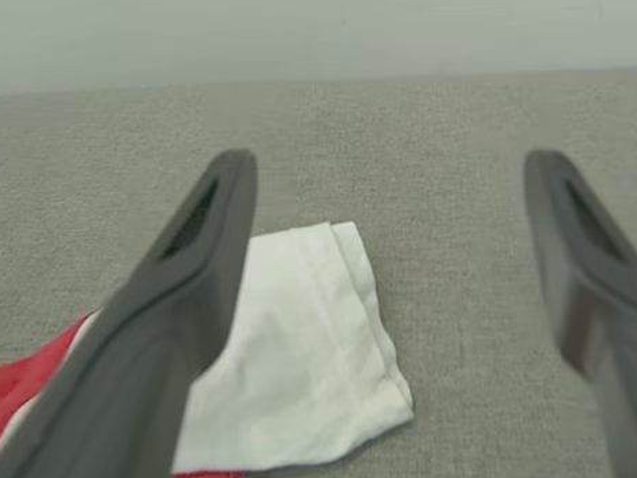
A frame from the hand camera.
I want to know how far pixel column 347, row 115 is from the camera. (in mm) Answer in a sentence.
The camera is 417mm from pixel column 347, row 115.

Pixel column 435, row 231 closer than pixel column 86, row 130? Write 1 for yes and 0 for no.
1

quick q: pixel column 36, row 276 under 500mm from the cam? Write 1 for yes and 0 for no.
1

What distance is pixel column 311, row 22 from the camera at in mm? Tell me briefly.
Around 616mm.

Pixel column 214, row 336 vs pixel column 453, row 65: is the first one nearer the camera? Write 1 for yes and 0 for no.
1

